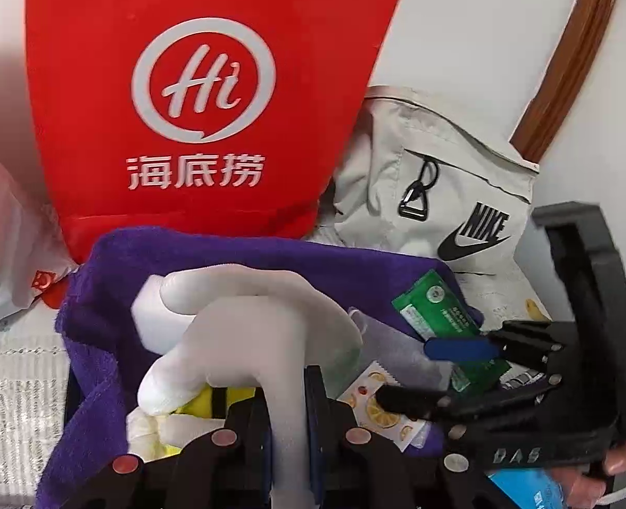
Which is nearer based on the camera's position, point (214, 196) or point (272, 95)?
point (272, 95)

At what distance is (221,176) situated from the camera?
219mm

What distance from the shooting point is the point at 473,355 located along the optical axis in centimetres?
20.2

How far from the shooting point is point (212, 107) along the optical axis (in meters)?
0.18

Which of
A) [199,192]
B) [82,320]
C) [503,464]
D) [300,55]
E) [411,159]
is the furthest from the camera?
[411,159]

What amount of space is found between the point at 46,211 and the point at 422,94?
355 millimetres

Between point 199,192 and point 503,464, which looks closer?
point 503,464

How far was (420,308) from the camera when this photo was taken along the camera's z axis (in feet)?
0.97

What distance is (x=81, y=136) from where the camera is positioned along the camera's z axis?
0.15 m

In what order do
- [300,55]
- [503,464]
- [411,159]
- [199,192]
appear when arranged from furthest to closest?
[411,159] → [199,192] → [300,55] → [503,464]

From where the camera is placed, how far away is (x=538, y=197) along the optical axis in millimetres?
542

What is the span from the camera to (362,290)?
0.980ft

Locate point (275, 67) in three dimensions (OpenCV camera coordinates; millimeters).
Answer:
(-21, -117, 173)

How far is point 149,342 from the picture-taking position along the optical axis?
0.18 meters

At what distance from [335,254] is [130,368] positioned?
0.625ft

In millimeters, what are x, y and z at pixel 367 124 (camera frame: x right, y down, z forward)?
(54, -126, 289)

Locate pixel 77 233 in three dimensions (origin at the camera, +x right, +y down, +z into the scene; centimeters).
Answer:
(-18.6, -2.3, 20.4)

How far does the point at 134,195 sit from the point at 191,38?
0.12m

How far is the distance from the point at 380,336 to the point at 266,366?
17.1 centimetres

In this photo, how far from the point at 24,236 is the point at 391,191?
0.33 meters

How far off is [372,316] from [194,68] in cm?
24.5

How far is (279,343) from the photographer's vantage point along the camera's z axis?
4.22 inches

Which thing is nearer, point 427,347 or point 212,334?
point 212,334
